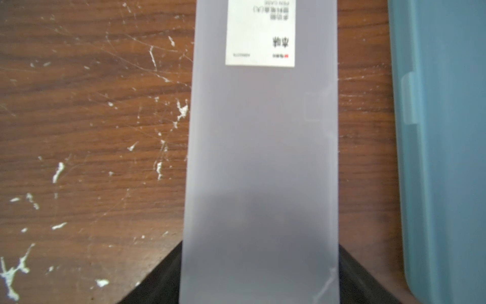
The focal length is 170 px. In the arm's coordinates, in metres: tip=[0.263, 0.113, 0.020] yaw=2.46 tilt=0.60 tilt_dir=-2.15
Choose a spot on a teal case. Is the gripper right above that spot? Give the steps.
Teal case: pixel (438, 31)
Spot straight below the gripper: (252, 246)
Error right in the image ≈ 0.100 m
Error up in the image ≈ 0.111 m
Image right, in the arm's axes = (cos(yaw), sin(yaw)) = (cos(2.46), sin(2.46)) = (-0.777, 0.630)
Image up, in the arm's axes = (-sin(yaw), cos(yaw)) = (-0.630, -0.777)
Move = error right × image right + error up × image up = 0.100 × (-0.777, 0.630) + 0.111 × (-0.630, -0.777) = (-0.148, -0.023) m
Goal = tip + move = (0.263, 0.113) + (-0.148, -0.023) = (0.115, 0.090) m
Distance to move = √((-0.148)² + (-0.023)²) = 0.150 m
Lined up (within 0.02 m)? 0.150 ≥ 0.02, so no
